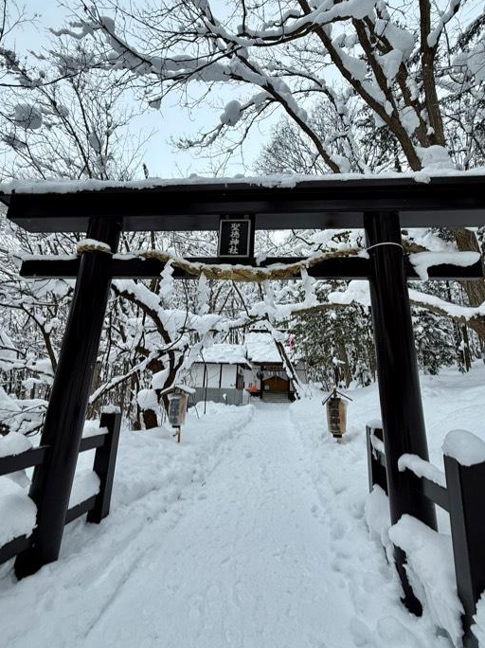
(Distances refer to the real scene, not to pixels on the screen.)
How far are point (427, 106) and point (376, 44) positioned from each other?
144 cm

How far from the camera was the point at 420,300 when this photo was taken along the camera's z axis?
5455 mm

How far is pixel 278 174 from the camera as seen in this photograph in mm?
3226

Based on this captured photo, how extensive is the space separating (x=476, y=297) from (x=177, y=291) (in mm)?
8765

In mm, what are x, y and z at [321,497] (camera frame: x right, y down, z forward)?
(1147, 2476, 4657)

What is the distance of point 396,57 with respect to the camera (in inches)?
167

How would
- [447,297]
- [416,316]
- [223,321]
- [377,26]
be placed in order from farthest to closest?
[447,297] > [416,316] > [223,321] > [377,26]

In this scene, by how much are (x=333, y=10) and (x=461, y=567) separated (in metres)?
5.08

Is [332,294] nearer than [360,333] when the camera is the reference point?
Yes

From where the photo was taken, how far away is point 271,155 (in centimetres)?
987

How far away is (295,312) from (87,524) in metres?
4.61

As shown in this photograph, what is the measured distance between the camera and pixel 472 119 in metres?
6.71

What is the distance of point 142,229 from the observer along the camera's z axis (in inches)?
152

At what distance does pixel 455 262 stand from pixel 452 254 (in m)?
0.10

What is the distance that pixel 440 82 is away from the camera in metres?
5.65

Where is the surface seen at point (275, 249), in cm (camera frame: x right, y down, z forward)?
(118, -267, 1107)

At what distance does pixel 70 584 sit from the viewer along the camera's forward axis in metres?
2.54

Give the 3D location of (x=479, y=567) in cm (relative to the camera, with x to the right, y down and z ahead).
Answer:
(109, 111, 148)

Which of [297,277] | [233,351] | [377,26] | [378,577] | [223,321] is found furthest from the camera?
[233,351]

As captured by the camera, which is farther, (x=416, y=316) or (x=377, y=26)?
(x=416, y=316)

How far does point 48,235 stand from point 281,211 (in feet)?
24.1

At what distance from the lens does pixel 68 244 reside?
842cm

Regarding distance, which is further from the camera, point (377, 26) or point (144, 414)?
point (144, 414)
